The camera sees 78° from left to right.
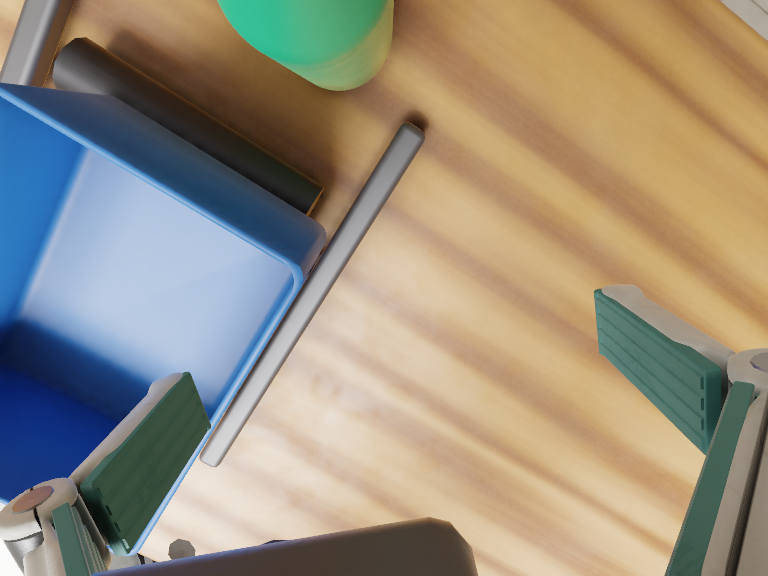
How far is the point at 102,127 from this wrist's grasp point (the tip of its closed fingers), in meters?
0.17

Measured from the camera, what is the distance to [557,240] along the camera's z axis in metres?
0.33

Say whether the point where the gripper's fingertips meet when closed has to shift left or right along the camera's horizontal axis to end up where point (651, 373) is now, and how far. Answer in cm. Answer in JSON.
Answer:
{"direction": "right", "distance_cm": 7.1}

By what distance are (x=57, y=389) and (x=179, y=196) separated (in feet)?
0.70

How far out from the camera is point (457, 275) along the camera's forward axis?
339 mm

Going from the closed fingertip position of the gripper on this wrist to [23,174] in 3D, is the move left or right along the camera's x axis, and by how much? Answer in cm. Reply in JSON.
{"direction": "left", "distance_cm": 18.4}

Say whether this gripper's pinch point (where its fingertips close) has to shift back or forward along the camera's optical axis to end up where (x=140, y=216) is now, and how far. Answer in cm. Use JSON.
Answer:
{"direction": "forward", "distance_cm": 11.6}

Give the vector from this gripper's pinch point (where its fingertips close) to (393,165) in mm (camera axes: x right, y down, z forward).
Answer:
(3, -103, 126)

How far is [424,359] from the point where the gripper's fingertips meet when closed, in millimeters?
193

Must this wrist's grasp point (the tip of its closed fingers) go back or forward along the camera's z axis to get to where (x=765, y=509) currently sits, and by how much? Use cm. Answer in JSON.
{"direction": "back", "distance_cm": 9.3}

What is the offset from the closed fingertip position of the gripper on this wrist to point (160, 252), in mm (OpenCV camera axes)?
(-142, -48, 123)

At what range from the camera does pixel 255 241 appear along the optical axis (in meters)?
0.20

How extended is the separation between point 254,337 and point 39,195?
0.14m

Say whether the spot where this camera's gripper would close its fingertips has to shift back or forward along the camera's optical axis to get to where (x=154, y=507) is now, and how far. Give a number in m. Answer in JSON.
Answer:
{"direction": "back", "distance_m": 0.033}

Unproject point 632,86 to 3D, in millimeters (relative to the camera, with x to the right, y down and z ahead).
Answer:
(156, -127, 298)

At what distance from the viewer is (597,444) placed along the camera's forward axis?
0.38 metres

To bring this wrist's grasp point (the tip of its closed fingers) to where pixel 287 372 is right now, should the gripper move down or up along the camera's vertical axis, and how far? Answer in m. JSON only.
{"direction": "down", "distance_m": 0.039}

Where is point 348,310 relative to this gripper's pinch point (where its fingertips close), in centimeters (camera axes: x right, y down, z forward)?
(-2.9, -1.0, 17.7)

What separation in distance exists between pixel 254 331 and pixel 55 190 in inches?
5.47

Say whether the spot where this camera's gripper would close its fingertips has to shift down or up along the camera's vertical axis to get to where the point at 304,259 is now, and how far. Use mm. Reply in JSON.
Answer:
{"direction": "up", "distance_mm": 39}
